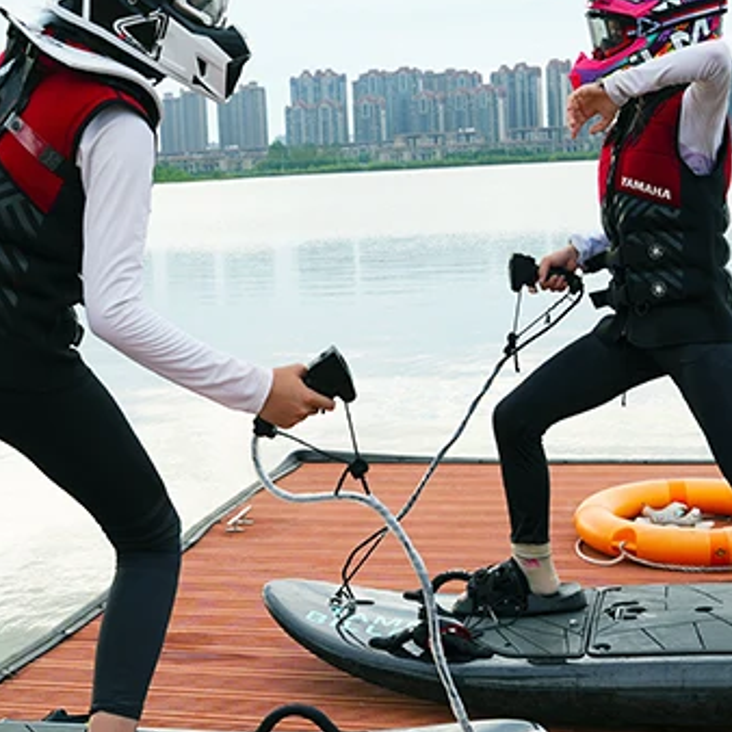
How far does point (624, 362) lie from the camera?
4971 millimetres

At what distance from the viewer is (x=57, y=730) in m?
4.18

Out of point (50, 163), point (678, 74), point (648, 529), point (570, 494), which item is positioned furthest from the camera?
point (570, 494)

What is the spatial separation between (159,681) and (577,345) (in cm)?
193

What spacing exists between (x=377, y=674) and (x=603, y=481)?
12.9 feet

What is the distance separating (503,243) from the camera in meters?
37.8

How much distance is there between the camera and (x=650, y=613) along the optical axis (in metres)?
5.15

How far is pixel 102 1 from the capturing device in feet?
11.1

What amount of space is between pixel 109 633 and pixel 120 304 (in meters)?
0.87

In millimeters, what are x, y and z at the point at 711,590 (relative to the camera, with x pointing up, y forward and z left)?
(-799, 5429, -1229)

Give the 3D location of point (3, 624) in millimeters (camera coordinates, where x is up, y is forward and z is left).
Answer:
(-1325, 7655, 1857)

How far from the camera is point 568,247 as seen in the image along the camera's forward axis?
526 centimetres

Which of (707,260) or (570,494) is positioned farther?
(570,494)

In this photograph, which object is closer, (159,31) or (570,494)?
(159,31)

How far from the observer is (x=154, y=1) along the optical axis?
3401 millimetres

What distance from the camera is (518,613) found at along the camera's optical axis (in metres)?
5.16

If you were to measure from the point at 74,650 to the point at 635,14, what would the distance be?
3122 millimetres

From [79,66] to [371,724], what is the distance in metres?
2.55

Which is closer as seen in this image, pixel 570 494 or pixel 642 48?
pixel 642 48

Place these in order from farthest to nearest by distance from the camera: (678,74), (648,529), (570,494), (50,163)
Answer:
1. (570,494)
2. (648,529)
3. (678,74)
4. (50,163)

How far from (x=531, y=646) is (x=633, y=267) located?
127cm

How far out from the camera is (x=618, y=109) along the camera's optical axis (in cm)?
485

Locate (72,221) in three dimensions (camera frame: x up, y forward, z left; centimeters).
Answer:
(33, 341, 67)
